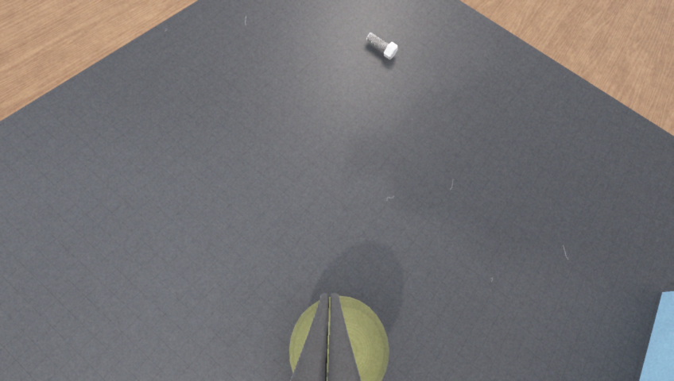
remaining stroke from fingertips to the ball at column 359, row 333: 1.1 inches
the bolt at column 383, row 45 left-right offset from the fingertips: 1.8 inches right
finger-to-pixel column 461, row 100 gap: 10.1 inches
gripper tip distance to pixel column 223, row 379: 5.0 inches
